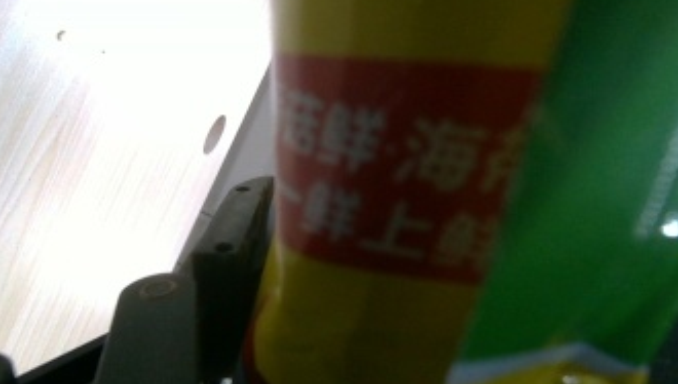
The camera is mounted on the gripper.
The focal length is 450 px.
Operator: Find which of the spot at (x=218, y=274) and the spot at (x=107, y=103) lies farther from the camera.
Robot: spot at (x=107, y=103)
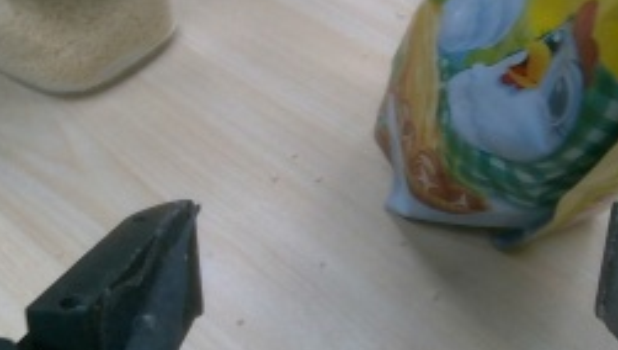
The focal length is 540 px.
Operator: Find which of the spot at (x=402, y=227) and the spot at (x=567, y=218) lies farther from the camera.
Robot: spot at (x=402, y=227)
